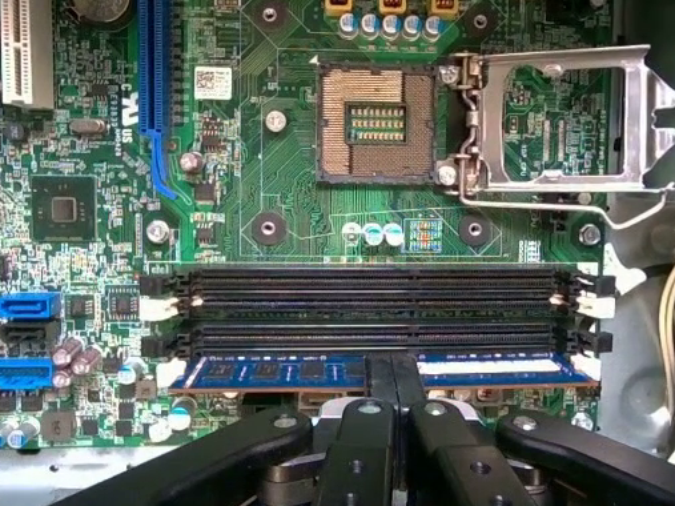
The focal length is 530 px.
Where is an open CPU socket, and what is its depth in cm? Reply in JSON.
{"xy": [381, 121], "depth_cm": 18.9}
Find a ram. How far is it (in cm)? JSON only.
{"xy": [300, 370], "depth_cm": 17.6}
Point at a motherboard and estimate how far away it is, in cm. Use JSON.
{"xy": [286, 175], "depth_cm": 18.9}
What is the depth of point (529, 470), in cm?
10.0
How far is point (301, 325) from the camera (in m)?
0.187
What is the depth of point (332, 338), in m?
0.187
